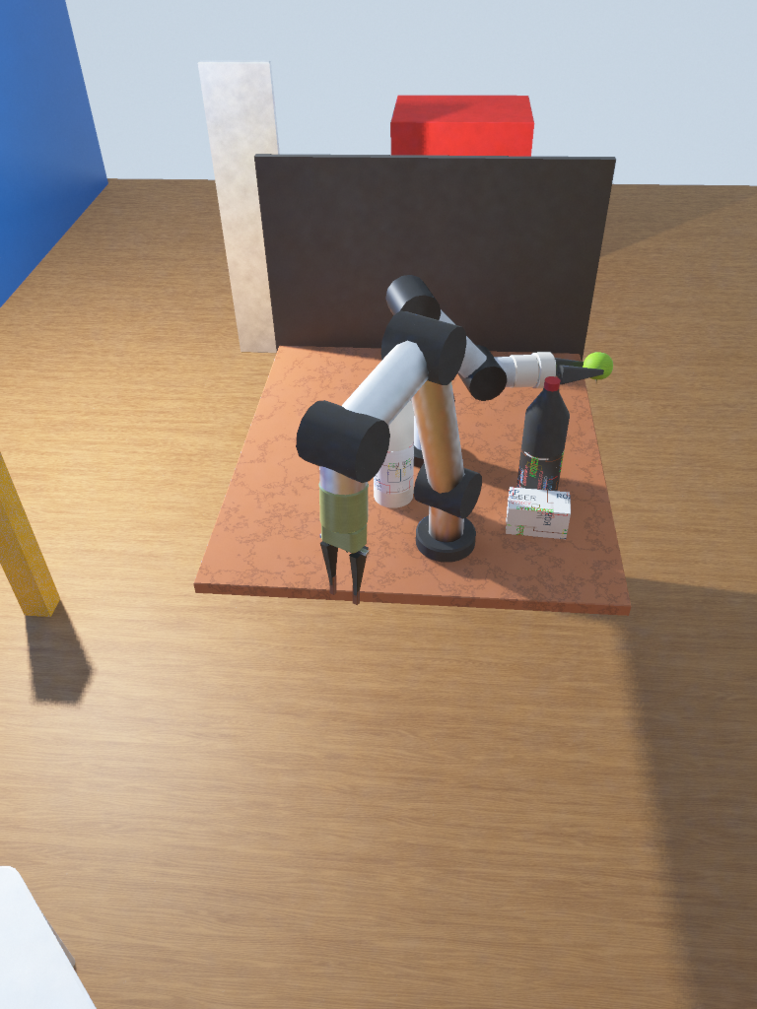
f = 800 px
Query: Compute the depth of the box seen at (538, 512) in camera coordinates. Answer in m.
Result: 1.63 m
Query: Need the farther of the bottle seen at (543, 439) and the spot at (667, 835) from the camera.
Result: The spot at (667, 835)
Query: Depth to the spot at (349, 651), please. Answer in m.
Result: 2.54 m
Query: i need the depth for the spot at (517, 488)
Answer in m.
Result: 1.68 m
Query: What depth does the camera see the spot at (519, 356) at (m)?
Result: 1.80 m
